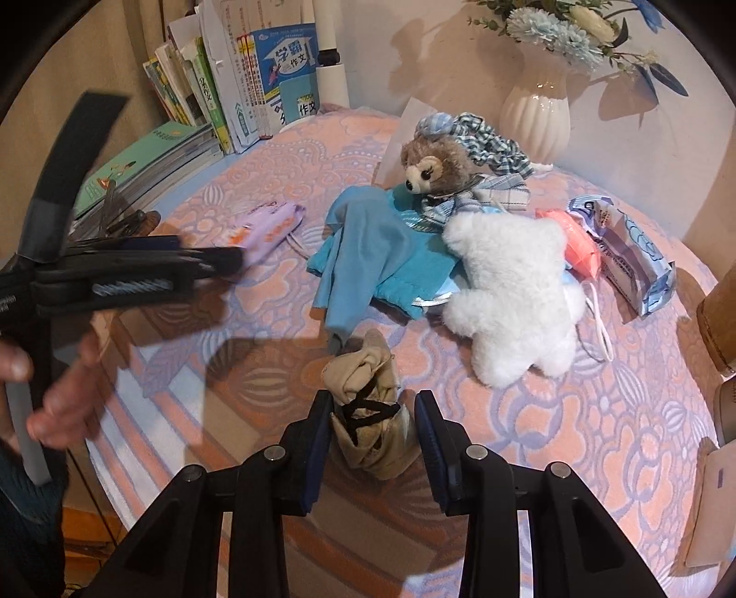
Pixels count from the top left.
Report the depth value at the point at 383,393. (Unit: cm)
10.7 cm

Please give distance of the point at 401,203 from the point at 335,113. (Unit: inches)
11.1 in

